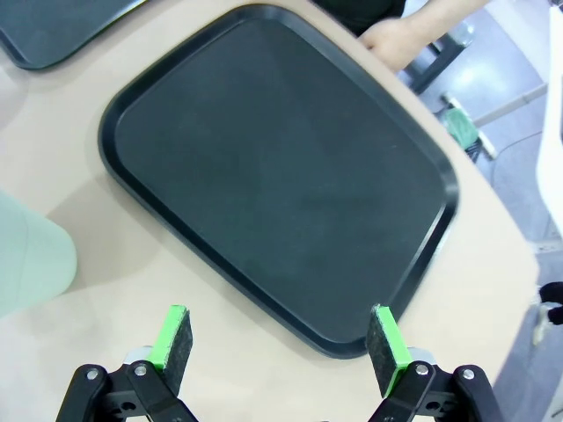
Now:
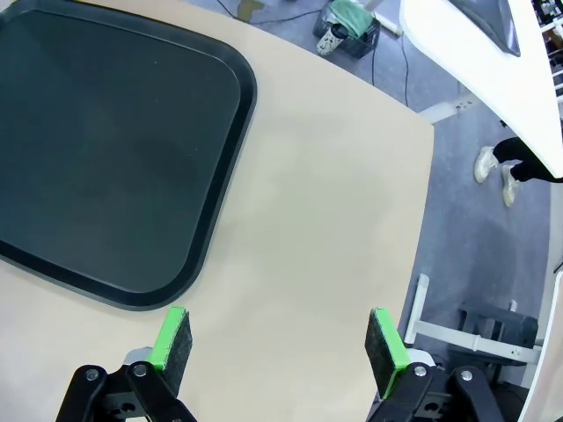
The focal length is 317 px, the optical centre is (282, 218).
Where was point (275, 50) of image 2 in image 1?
[469, 174]
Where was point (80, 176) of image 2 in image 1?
[315, 219]
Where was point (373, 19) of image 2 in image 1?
[477, 138]
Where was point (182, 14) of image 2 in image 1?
[415, 111]
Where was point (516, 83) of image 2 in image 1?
out of view
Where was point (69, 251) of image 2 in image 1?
[282, 284]
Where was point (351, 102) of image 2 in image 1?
[502, 235]
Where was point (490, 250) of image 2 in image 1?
[507, 380]
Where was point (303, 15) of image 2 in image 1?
hidden
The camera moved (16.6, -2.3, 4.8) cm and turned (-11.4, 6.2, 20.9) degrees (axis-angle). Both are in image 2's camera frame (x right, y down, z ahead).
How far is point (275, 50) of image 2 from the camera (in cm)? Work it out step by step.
Same point in image 1: (469, 174)
Lens distortion: too large to triangulate
Depth by eye ~ 31.4 cm
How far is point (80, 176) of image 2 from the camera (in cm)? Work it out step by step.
Same point in image 1: (315, 219)
Lens distortion: too large to triangulate
Depth by eye ~ 23.9 cm
